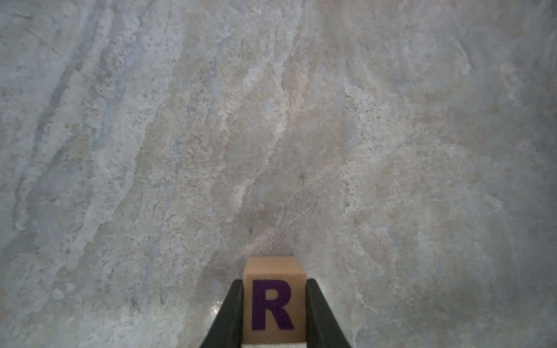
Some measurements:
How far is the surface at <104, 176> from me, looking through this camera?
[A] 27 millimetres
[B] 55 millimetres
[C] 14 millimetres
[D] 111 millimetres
D
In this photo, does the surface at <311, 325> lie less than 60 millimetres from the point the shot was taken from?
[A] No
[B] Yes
A
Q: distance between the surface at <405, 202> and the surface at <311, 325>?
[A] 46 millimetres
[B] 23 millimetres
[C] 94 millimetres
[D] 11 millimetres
C
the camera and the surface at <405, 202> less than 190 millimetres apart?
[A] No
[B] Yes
B
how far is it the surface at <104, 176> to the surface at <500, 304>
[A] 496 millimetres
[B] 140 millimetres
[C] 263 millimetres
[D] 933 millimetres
C
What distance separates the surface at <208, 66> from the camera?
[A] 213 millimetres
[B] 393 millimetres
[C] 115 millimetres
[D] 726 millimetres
C
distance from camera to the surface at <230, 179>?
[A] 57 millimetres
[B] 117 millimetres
B
